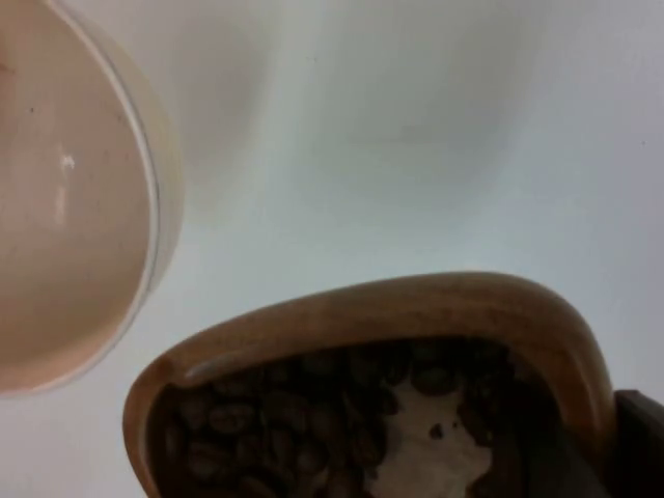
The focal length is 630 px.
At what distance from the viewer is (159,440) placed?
12.6cm

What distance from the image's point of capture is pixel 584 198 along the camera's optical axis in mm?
312

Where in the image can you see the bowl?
(63, 206)

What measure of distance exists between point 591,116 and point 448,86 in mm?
70

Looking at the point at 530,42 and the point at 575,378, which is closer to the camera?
the point at 575,378

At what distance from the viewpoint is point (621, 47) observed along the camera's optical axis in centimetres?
30.0

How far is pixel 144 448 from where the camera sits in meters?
0.125

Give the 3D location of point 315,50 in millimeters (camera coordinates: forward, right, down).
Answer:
(328, -8, -112)

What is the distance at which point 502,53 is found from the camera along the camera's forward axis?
311 mm

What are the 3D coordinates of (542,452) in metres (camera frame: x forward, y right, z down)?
(0.094, 0.031, 0.027)

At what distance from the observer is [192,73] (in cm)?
34.3

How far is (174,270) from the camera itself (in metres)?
0.361

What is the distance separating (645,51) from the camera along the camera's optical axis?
299 millimetres

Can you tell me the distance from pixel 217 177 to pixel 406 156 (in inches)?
4.09

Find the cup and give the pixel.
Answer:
(394, 312)

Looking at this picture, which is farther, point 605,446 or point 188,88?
point 188,88

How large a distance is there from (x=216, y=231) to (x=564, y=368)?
0.274 meters

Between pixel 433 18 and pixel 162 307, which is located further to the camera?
pixel 162 307

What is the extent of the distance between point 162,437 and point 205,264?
23.6 centimetres
